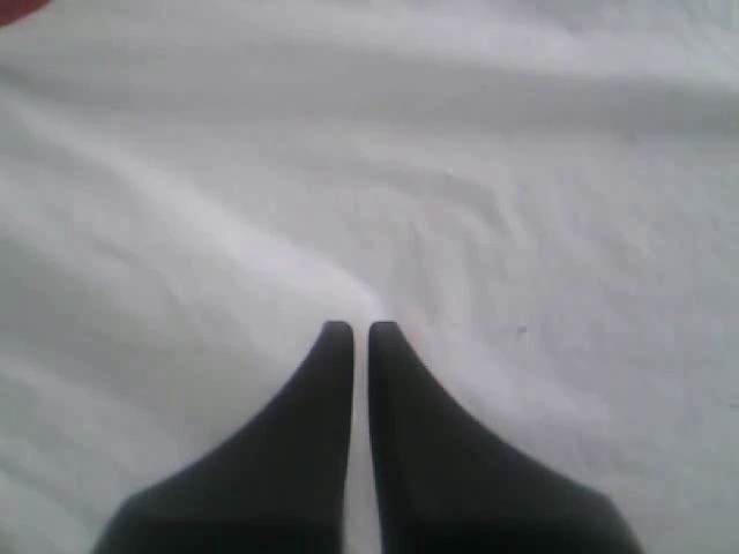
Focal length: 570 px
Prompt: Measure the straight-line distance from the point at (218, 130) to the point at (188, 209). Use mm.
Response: 28 millimeters

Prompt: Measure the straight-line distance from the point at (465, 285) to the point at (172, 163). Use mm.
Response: 116 millimeters

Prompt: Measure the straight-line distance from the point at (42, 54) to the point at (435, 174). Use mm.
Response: 134 millimeters

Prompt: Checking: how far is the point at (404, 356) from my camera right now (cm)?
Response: 11.0 centimeters

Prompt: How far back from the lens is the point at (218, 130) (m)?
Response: 0.190 meters

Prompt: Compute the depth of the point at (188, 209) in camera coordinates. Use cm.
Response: 18.9 centimeters

